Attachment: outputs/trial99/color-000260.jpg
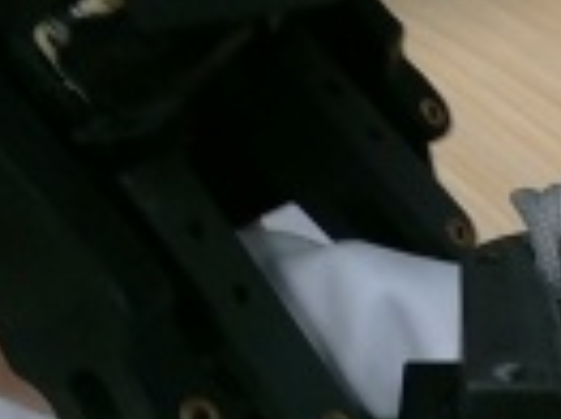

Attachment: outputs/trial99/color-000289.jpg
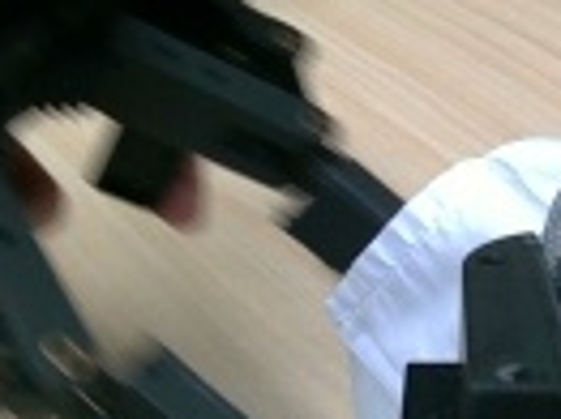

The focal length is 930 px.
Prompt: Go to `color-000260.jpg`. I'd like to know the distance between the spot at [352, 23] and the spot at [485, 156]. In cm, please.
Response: 18.1

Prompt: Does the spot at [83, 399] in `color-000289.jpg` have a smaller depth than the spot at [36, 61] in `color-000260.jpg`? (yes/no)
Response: No

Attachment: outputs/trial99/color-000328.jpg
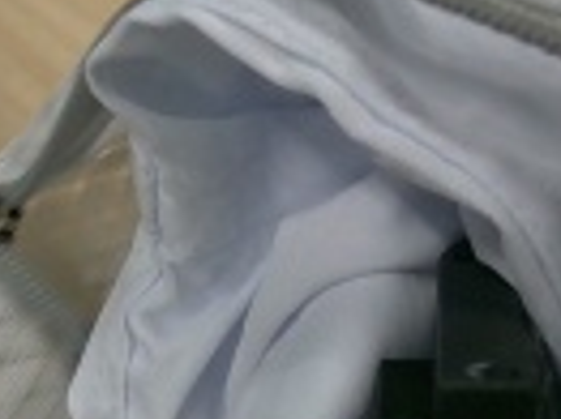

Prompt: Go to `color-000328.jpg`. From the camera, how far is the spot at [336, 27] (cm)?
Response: 9.0

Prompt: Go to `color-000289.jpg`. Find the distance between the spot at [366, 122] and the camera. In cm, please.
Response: 36.7

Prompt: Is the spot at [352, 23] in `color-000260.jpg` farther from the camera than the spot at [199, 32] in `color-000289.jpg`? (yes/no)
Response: No

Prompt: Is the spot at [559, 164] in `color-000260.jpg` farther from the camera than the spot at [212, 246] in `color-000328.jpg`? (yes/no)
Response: Yes

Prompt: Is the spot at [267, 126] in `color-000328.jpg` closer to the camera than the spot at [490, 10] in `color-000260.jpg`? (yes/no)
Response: Yes

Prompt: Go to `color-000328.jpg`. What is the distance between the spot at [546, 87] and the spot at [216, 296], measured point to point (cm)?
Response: 4.4

